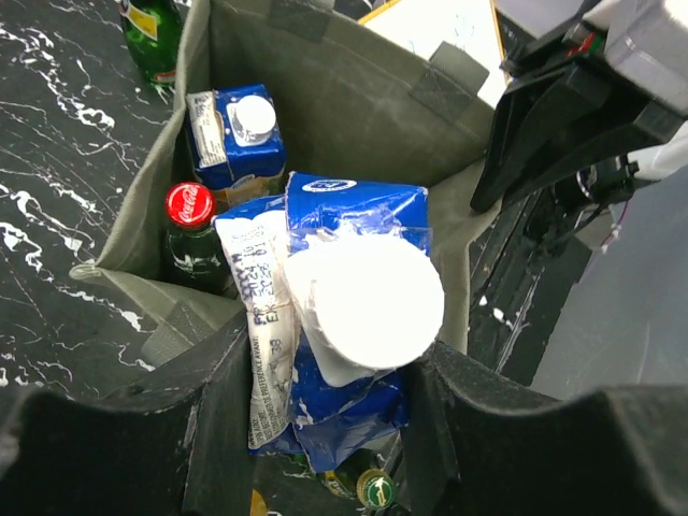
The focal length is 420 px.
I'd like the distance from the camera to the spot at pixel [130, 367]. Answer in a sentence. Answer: Relative to the camera, the spot at pixel [130, 367] sits at a depth of 46.4cm.
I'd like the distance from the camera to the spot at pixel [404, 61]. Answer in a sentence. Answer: Relative to the camera, the spot at pixel [404, 61] sits at a depth of 28.7cm.
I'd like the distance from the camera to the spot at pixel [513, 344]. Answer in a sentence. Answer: Relative to the camera, the spot at pixel [513, 344] sits at a depth of 58.3cm.
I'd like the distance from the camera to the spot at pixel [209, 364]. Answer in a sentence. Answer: Relative to the camera, the spot at pixel [209, 364] sits at a depth of 9.0cm.
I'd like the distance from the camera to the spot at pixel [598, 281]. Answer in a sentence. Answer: Relative to the camera, the spot at pixel [598, 281] sits at a depth of 64.1cm.
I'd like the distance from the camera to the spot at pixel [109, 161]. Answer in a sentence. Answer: Relative to the camera, the spot at pixel [109, 161] sits at a depth of 50.5cm.
